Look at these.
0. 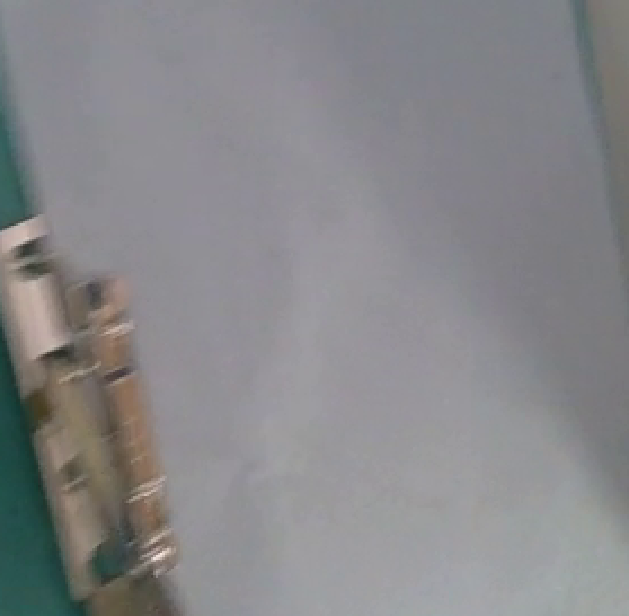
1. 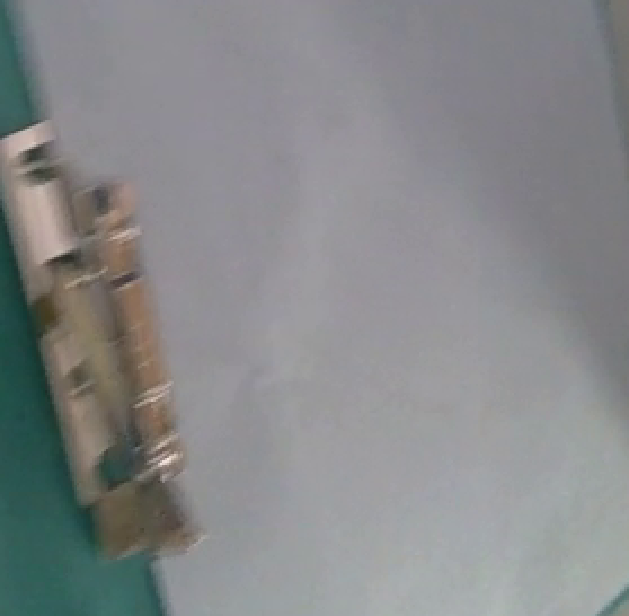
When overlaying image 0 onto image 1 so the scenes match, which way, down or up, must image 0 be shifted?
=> Up.
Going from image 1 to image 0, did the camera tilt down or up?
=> Up.
